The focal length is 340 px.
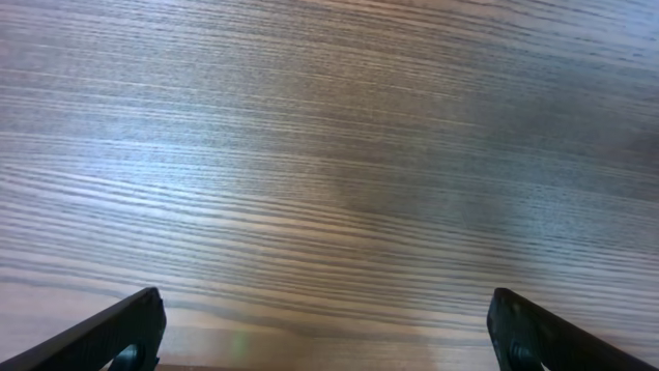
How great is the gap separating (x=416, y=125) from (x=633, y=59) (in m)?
0.122

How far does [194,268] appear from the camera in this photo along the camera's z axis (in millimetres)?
253

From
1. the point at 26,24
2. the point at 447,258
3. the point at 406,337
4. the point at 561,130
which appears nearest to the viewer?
the point at 26,24

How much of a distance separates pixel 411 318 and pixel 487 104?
0.643ft

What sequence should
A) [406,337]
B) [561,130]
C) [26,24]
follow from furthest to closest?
1. [406,337]
2. [561,130]
3. [26,24]

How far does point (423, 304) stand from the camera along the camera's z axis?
0.288 metres

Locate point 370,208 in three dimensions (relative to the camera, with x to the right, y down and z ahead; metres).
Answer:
(0.028, 0.016, 0.230)

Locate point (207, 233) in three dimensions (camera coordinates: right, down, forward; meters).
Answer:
(-0.085, 0.034, 0.236)

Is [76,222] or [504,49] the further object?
[76,222]

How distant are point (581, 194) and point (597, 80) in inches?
3.22

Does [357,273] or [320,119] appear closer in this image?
[320,119]

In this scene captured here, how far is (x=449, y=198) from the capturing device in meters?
0.228

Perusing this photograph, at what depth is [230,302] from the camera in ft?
0.902

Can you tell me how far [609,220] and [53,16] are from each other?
0.366 m

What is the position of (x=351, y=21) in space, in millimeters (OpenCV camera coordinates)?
(11, -82, 167)

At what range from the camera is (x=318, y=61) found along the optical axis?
0.177 meters

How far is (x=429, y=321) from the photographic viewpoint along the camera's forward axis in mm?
301

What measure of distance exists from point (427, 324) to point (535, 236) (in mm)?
121

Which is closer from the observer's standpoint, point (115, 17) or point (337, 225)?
point (115, 17)

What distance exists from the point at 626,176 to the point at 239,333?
32.1 cm

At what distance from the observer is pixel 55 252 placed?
239 millimetres

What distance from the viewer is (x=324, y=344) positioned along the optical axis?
1.027ft

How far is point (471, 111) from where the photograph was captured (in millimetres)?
196
